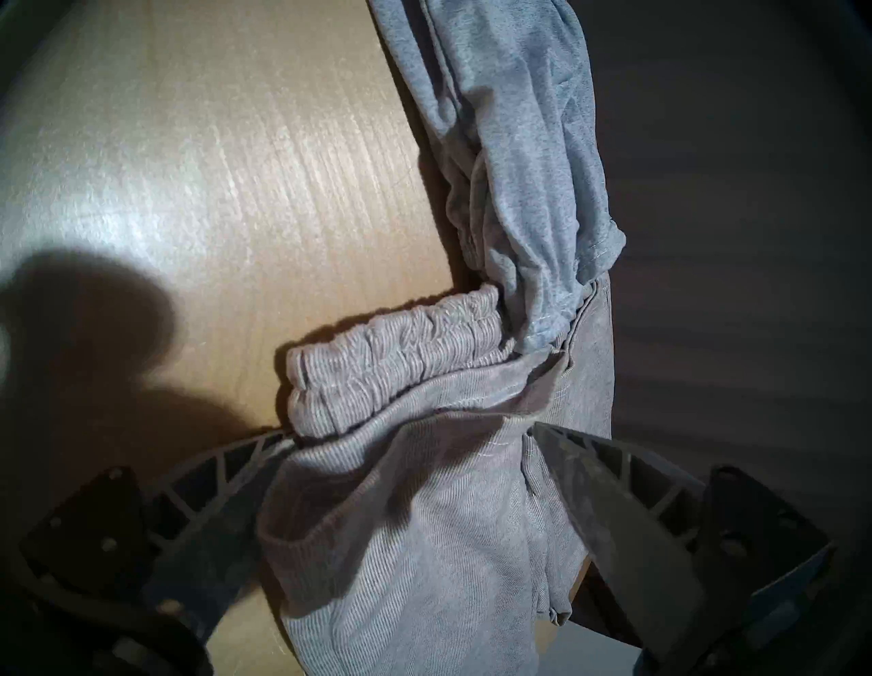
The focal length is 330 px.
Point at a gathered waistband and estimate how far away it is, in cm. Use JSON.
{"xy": [346, 379], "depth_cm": 10.6}
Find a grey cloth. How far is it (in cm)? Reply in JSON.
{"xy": [495, 71], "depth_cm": 12.4}
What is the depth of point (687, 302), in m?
0.79
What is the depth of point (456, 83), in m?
0.12
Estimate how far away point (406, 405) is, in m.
0.12
